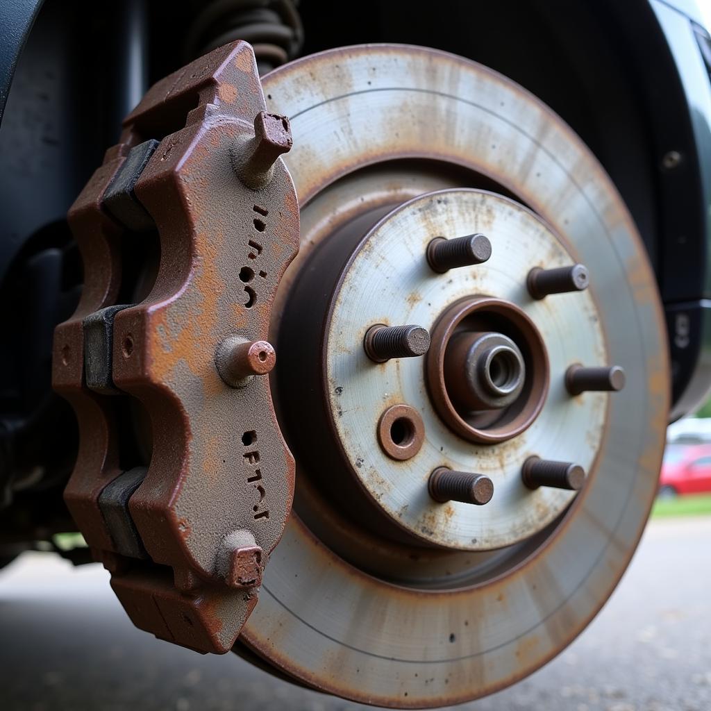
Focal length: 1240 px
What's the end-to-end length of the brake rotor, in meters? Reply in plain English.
close to 0.340 m

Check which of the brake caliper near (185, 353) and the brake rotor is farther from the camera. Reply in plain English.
The brake rotor lies farther out.

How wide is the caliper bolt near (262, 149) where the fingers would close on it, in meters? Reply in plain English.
It's about 0.019 m across.

